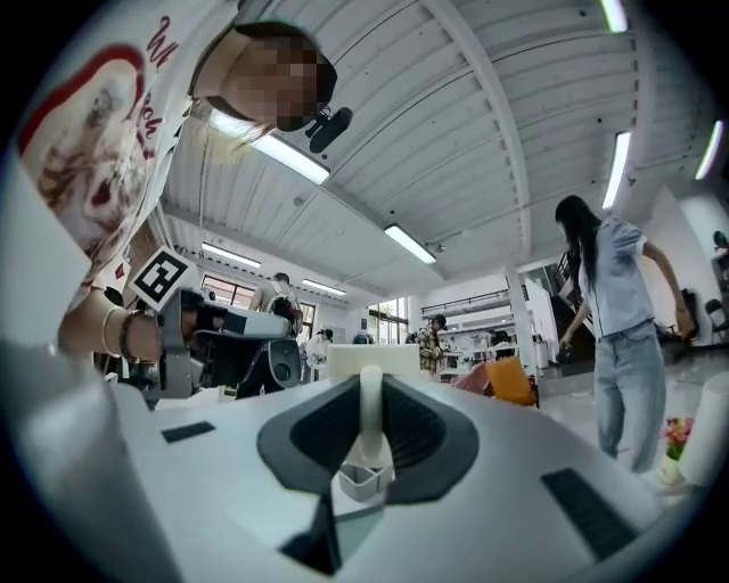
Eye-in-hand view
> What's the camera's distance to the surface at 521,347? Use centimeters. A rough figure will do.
231cm
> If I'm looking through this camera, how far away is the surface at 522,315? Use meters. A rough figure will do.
2.51m
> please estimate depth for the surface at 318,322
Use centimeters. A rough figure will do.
563cm
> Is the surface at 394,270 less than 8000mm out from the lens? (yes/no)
yes
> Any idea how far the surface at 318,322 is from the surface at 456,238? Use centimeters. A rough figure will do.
476cm
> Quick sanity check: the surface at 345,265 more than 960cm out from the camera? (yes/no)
no
